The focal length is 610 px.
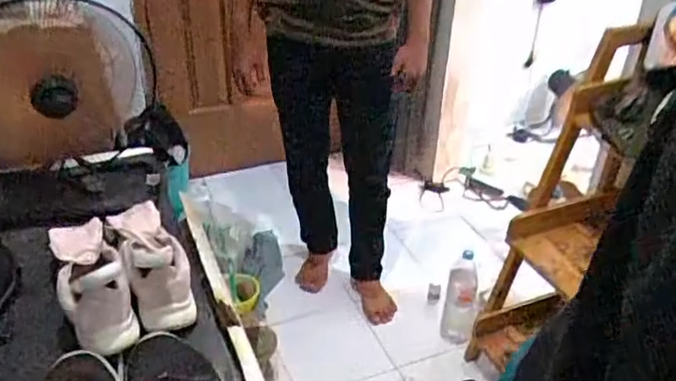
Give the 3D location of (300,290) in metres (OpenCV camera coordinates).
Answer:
(-0.117, 0.314, 1.921)

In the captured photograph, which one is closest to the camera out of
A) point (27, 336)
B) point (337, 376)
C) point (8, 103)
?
point (27, 336)

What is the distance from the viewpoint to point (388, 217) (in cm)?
214.6

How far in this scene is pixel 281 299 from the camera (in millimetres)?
1868

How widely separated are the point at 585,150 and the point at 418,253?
0.828m

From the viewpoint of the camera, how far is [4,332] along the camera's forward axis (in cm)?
83.6

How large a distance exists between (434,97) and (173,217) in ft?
4.106

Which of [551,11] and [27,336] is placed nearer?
[27,336]

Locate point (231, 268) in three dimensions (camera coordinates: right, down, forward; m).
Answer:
(-0.328, 0.240, 1.892)

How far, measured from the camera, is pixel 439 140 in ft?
7.727

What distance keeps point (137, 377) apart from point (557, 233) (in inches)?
41.14

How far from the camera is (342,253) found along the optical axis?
1.981 m

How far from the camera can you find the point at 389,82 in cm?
176.0

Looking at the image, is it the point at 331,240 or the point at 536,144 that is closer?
the point at 331,240

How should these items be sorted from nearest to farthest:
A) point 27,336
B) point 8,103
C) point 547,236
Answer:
1. point 27,336
2. point 8,103
3. point 547,236

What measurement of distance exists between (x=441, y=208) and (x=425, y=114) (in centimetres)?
37.6

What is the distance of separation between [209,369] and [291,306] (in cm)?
107.4

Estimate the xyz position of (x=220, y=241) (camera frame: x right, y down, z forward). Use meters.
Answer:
(-0.371, 0.161, 1.931)

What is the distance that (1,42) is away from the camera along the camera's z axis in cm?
110.0

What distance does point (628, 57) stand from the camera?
1.357 metres

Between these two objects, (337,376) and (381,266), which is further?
(381,266)

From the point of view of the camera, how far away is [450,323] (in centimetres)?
174.1

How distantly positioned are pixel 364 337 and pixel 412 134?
773 mm
